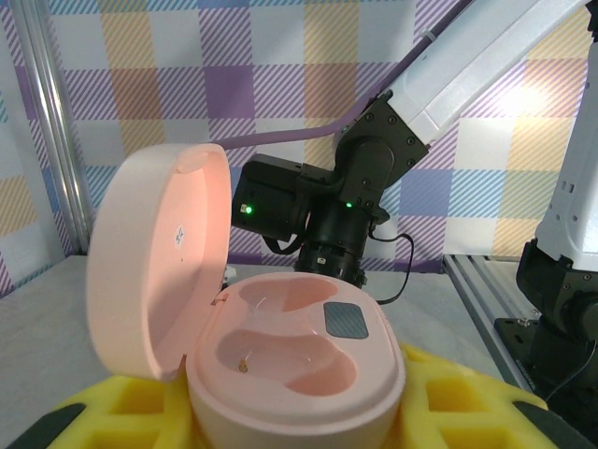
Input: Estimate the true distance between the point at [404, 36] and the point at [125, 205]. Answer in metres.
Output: The estimated distance from the point at [125, 205] to the point at [404, 36] is 0.631 metres.
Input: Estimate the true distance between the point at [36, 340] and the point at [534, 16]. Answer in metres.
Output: The estimated distance from the point at [534, 16] to the point at [36, 340] is 0.623 metres.
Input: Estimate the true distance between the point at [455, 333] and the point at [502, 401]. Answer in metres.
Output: The estimated distance from the point at [502, 401] to the point at [455, 333] is 0.455 metres.
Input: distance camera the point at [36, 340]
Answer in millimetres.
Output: Along the camera's viewing axis, the point at [36, 340] is 472 millimetres out.
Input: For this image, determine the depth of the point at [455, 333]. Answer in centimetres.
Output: The distance from the camera to the point at [455, 333] is 47.5 centimetres.
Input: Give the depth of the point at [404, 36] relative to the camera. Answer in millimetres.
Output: The depth of the point at [404, 36] is 582 millimetres.
